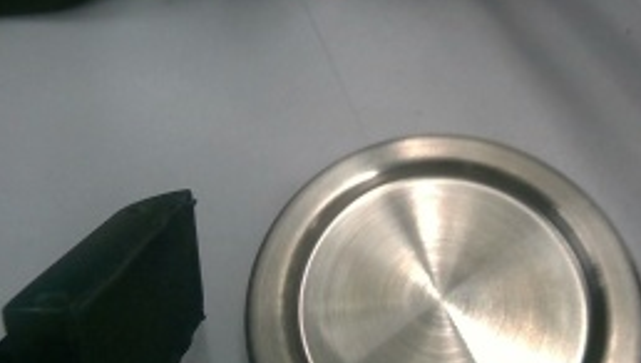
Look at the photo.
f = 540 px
Say how far the spot at pixel 391,98 is from the spot at pixel 294,55. (in centimetres) Roughly is fine. Spell it out.
Answer:
three centimetres
Work out how far the spot at pixel 98,28 is from the camera's viewpoint. (in centimetres) Roughly is fine. Spell it out.
Answer:
eighteen centimetres
Judging from the image, how far is the spot at pixel 98,28 from the spot at pixel 637,147, in centimetres? Roughly is fine. Spell it out.
Answer:
sixteen centimetres
Straight-line distance, the spot at pixel 458,11 to the spot at pixel 413,100, in centimetres? Roughly is fine. Spell it out.
Answer:
four centimetres
distance from camera to the spot at pixel 391,98, in centimetres? Roughly is fine. Spell it out.
Answer:
fifteen centimetres
Is the spot at pixel 294,55 farther from the camera than the spot at pixel 637,147, or is it the other way around?
Answer:
the spot at pixel 294,55
Let me know whether the spot at pixel 103,182 is farther from the camera than 20 centimetres. Yes or no?
Answer:
no
